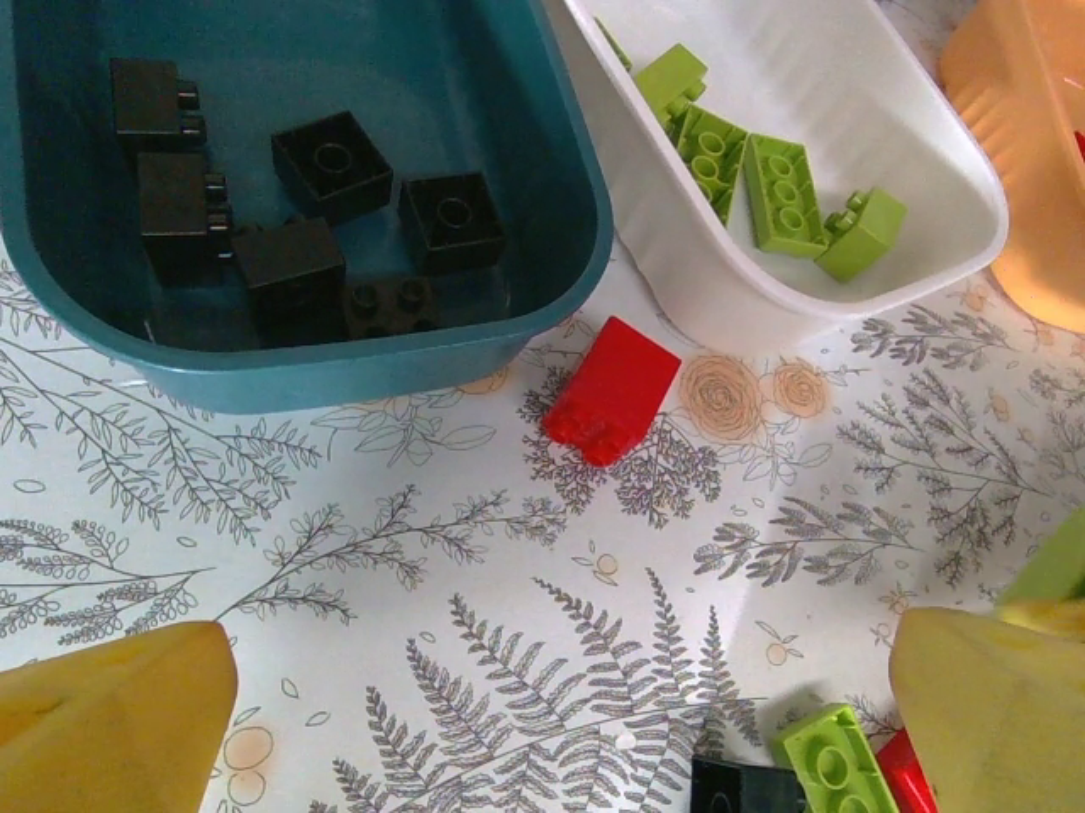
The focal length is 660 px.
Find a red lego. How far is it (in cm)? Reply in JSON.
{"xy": [604, 410], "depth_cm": 22.6}
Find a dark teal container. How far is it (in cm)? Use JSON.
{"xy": [458, 85], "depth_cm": 29.2}
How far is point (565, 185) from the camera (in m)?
0.229
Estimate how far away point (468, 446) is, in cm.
24.0
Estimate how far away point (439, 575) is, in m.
0.221
